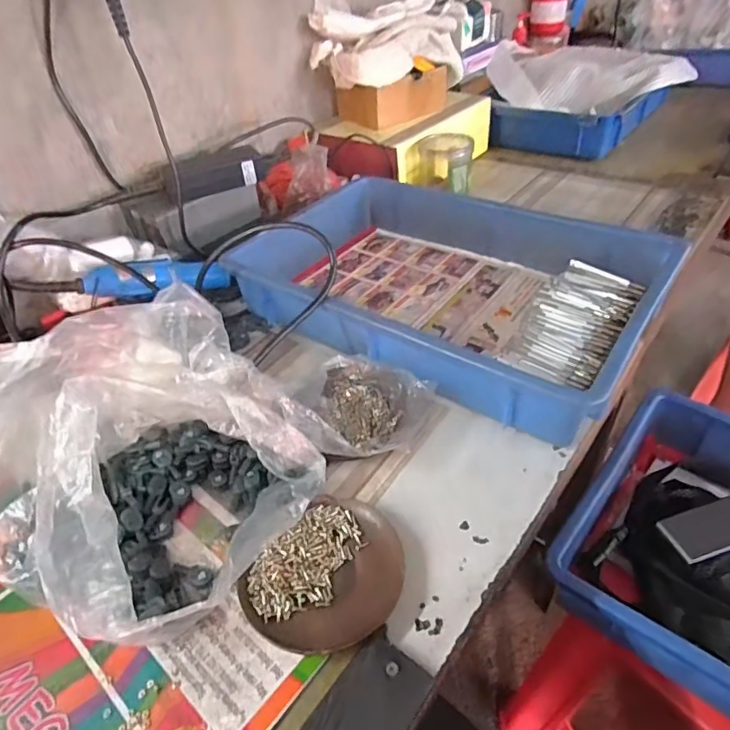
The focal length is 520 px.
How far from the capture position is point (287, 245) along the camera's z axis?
0.70m

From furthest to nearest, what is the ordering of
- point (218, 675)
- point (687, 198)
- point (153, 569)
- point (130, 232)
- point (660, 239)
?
point (687, 198) > point (130, 232) > point (660, 239) > point (153, 569) > point (218, 675)

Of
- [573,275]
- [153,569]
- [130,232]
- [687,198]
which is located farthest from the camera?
[687,198]

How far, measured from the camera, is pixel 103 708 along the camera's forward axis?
32.6 cm

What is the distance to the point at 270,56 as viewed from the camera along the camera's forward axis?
0.79 m

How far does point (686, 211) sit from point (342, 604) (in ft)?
2.51

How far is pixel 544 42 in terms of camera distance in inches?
54.32

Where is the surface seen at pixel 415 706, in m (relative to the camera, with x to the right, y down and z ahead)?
(0.030, 0.204, 0.308)

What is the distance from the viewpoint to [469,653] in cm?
90.7

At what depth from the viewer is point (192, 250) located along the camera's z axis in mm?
672

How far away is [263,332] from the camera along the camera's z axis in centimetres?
61.7

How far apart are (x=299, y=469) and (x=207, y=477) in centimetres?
8.2

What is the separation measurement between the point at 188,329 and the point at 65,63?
350mm

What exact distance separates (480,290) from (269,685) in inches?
18.64

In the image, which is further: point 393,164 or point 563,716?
point 393,164

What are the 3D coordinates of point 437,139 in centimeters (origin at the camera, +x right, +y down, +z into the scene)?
(11.3, -35.4, 80.8)

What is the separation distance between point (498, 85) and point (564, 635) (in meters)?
0.94

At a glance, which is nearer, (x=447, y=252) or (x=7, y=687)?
(x=7, y=687)

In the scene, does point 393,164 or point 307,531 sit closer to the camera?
point 307,531

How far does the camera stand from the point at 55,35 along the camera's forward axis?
558 millimetres

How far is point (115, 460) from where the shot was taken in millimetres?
466

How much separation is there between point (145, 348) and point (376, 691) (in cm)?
36.9

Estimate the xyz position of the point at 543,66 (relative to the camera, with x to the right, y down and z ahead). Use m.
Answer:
(0.385, -0.645, 1.115)
